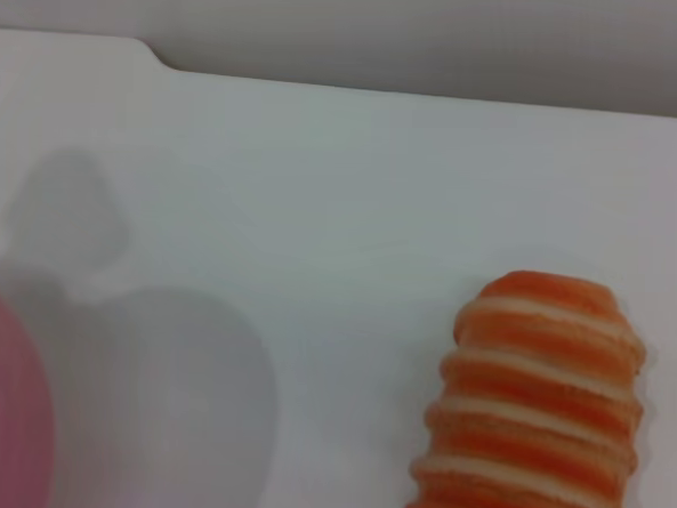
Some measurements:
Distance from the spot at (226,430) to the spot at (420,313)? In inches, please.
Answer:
roughly 3.4 inches
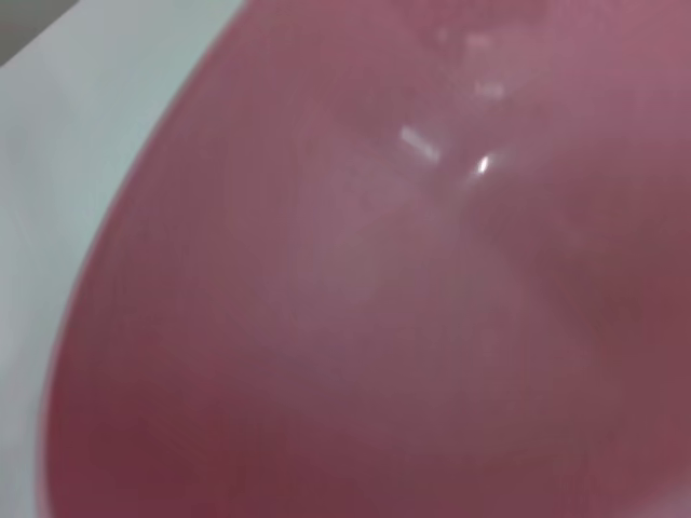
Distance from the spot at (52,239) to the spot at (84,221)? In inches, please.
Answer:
roughly 1.0 inches
